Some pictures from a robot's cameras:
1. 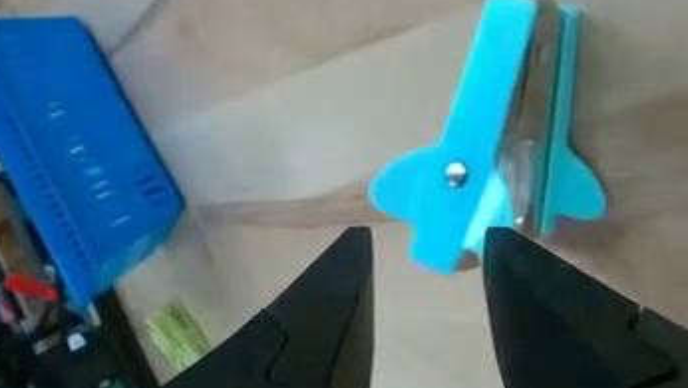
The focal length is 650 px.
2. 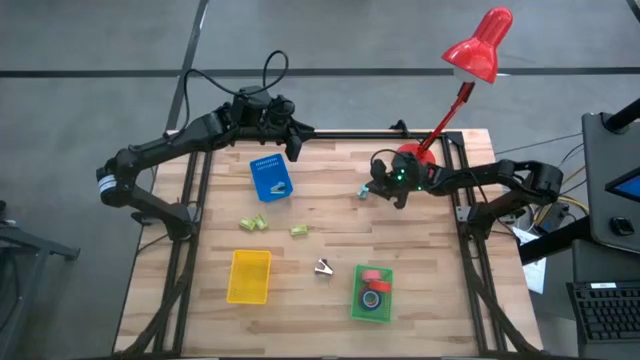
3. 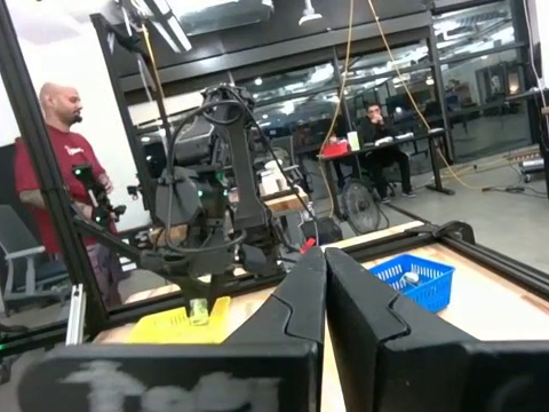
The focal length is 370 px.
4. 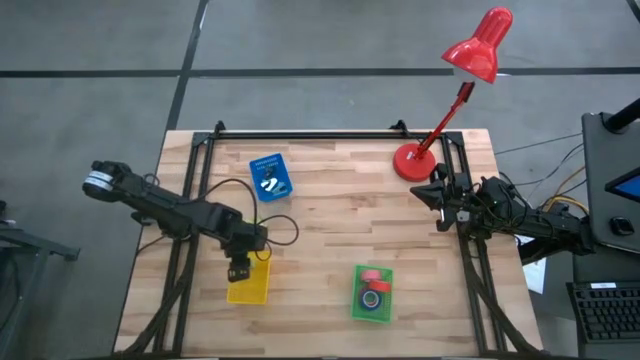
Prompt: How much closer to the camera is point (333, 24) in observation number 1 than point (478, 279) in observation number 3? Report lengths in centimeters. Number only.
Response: 37.6

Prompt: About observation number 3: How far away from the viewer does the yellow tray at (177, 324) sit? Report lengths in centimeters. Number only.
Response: 62.8

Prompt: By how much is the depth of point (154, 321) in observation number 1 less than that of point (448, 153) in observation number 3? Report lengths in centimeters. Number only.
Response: 389.8

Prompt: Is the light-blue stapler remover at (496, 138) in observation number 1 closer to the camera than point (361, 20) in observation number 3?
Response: yes

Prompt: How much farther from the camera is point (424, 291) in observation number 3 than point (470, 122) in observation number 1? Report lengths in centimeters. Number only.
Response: 38.2

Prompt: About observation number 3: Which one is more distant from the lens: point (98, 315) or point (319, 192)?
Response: point (319, 192)

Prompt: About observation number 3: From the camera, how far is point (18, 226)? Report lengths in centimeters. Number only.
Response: 311.8

